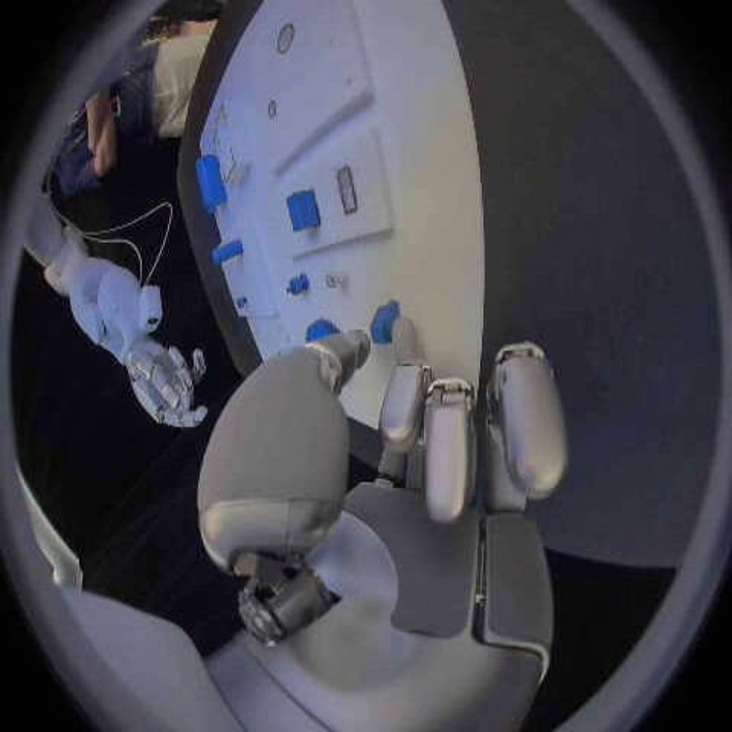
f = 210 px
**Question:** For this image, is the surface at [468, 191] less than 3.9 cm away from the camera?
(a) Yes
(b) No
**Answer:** (b)

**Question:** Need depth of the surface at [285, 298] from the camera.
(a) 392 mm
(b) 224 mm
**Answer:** (b)

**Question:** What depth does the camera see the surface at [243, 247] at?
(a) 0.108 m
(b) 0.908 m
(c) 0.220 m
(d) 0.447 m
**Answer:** (c)

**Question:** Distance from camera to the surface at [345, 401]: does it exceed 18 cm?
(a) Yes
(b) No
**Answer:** (a)

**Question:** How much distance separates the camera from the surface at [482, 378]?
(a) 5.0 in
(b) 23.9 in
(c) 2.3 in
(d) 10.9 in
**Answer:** (a)

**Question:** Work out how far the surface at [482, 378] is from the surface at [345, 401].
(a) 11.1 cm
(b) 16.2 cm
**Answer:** (b)

